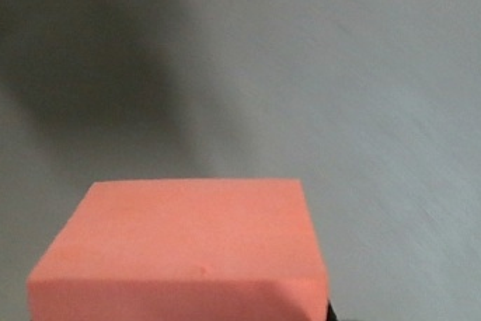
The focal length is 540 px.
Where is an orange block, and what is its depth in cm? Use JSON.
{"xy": [178, 290], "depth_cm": 10.6}
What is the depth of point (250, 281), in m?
0.107
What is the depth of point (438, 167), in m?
0.275
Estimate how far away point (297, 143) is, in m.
0.277
